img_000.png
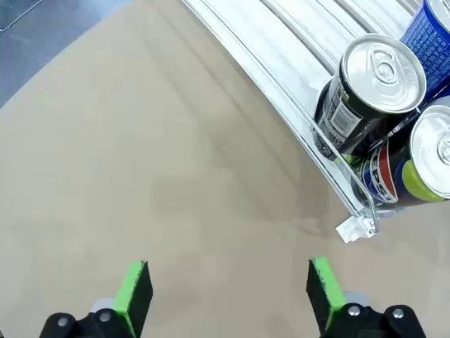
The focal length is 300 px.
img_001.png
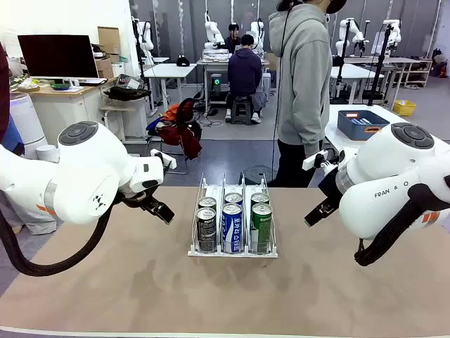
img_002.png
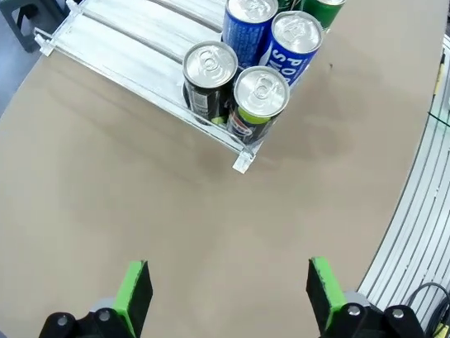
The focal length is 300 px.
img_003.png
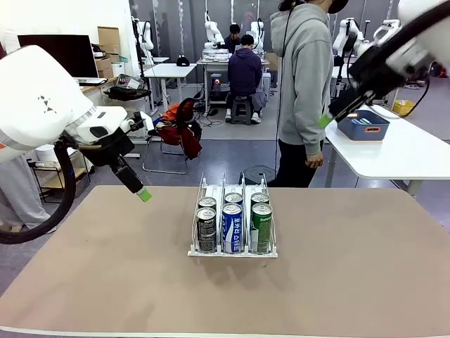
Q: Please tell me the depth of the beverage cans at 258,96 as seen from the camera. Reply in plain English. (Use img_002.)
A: Close to 10.5 inches.
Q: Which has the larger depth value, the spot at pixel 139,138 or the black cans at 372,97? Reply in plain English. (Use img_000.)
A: That's the spot at pixel 139,138.
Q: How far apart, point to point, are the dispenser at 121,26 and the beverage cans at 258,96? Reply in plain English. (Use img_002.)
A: Roughly 10.9 inches.
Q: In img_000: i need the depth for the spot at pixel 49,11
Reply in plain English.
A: 61.0 inches from the camera.
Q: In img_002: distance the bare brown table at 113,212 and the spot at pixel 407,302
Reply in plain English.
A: It comes to 23.0 inches.
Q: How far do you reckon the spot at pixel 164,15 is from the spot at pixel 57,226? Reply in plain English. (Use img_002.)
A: Around 13.6 inches, point to point.
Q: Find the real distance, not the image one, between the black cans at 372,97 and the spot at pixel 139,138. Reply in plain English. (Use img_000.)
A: It's about 8.7 inches.
